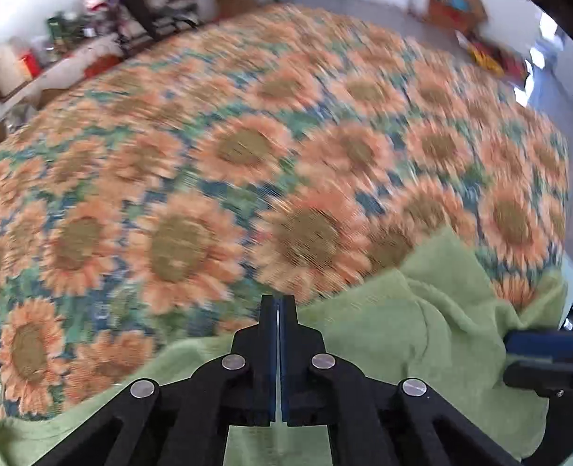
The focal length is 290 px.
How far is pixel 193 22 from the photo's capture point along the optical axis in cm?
151.4

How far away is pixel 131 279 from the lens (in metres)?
0.15

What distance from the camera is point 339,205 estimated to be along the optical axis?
179 millimetres

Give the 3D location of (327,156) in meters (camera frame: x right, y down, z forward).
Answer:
(0.029, -0.054, 0.201)

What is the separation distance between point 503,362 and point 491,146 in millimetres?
198

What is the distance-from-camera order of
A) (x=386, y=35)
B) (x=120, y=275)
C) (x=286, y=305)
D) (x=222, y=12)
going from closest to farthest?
(x=286, y=305), (x=120, y=275), (x=386, y=35), (x=222, y=12)

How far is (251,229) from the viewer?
169mm

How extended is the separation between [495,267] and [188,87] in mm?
312

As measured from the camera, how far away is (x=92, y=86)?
11.26 inches

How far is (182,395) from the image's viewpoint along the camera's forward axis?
0.211 ft

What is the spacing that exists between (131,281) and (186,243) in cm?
4.0

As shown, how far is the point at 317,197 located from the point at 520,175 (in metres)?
0.19

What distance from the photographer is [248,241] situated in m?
0.17

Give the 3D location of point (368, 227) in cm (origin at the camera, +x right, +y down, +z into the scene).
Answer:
(5.0, -0.3, 17.1)

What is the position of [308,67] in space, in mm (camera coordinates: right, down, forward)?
(25, -176, 276)

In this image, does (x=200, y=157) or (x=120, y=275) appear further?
(x=200, y=157)

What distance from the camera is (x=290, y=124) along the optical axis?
0.727 feet

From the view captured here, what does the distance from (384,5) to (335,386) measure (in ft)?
12.13

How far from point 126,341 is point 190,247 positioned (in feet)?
0.22

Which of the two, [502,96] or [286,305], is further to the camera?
[502,96]

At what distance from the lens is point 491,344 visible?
0.366ft

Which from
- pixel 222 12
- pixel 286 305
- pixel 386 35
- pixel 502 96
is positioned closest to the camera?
pixel 286 305

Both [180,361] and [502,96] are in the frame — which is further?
[502,96]
